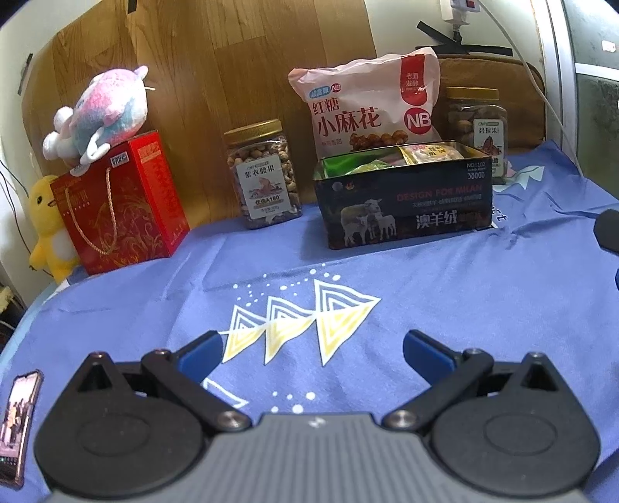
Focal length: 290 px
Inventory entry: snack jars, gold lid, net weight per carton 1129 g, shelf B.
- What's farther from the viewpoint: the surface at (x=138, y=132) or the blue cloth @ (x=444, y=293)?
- the surface at (x=138, y=132)
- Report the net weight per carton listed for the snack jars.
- The net weight per carton is 1129 g.
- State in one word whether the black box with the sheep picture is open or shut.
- Open
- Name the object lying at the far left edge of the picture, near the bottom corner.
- It is a smartphone with its screen lit.
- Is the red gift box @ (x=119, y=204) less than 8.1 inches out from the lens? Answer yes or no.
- no
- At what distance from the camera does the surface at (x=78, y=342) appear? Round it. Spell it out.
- ten inches
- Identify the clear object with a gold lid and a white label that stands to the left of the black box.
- A jar of nuts
